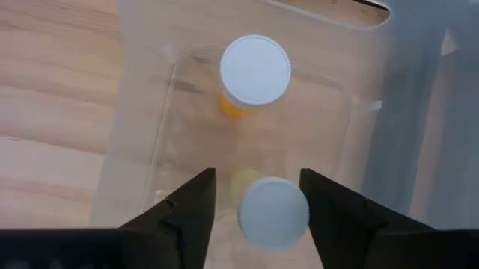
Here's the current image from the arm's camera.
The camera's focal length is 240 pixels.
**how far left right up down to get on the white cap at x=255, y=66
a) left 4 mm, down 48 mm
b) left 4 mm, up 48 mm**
b)

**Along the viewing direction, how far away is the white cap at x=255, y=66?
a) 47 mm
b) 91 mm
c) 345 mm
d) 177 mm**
b)

